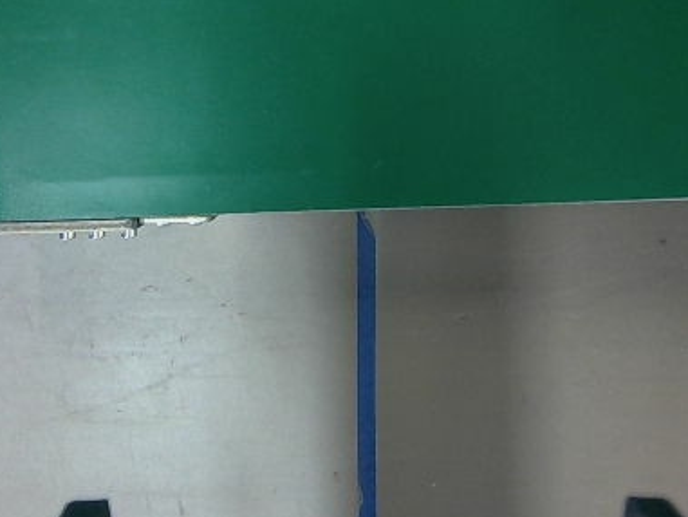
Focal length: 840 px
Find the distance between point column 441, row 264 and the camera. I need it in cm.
45.8 centimeters
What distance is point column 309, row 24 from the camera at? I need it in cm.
36.7 centimeters
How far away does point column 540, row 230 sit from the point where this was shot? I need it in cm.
45.7 centimeters
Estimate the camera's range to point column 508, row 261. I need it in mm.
459 millimeters
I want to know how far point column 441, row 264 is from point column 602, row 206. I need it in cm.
9.2 centimeters
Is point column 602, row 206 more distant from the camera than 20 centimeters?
yes
